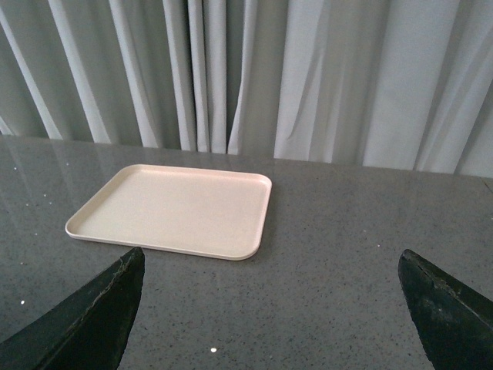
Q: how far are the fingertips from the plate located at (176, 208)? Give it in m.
Around 0.449 meters to the plate located at (176, 208).
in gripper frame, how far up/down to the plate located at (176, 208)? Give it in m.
Shift 0.226 meters down.
